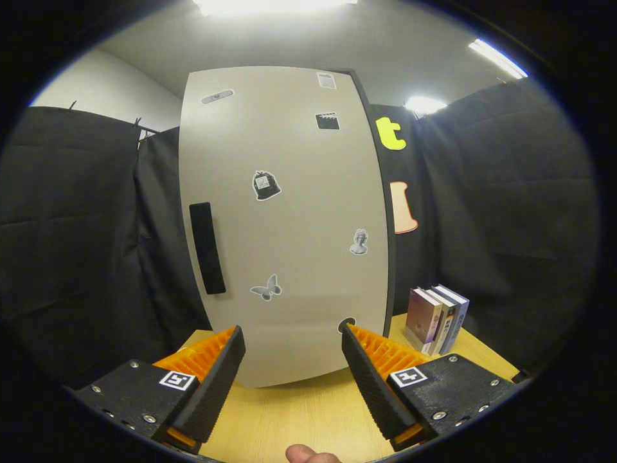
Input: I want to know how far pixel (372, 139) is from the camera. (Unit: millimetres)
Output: 340 mm
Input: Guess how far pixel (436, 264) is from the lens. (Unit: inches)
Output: 39.5 in
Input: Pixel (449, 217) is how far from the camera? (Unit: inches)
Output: 36.9 in
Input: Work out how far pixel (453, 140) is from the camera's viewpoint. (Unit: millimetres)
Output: 836 mm
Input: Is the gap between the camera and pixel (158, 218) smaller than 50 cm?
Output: No
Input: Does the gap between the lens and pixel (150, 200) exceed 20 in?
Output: Yes
